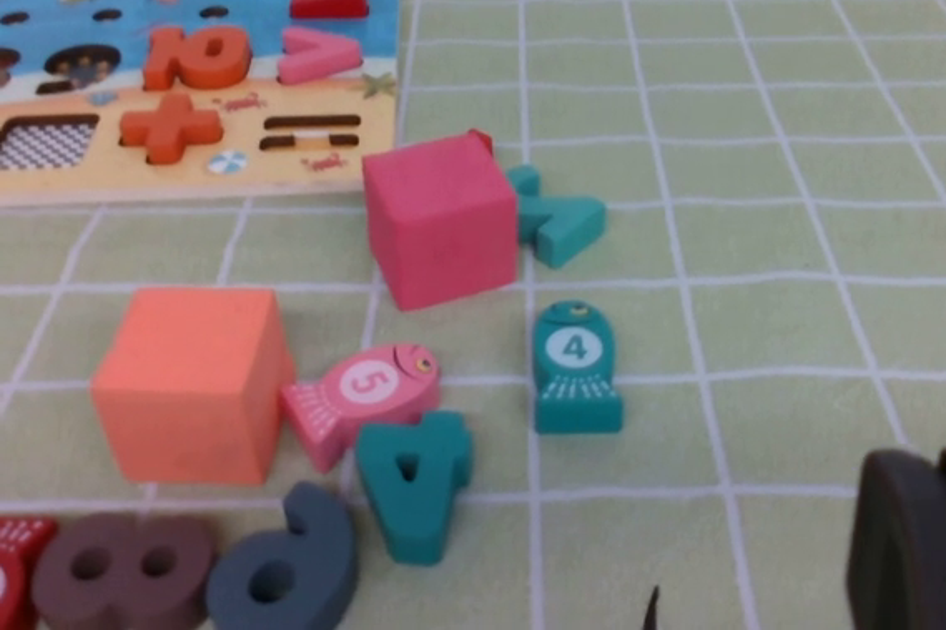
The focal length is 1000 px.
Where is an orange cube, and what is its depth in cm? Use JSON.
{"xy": [188, 383], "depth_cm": 23.5}
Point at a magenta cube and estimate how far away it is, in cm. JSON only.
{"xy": [441, 226], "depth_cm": 28.8}
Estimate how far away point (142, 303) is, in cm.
25.5
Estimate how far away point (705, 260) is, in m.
0.327
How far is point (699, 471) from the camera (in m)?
0.261
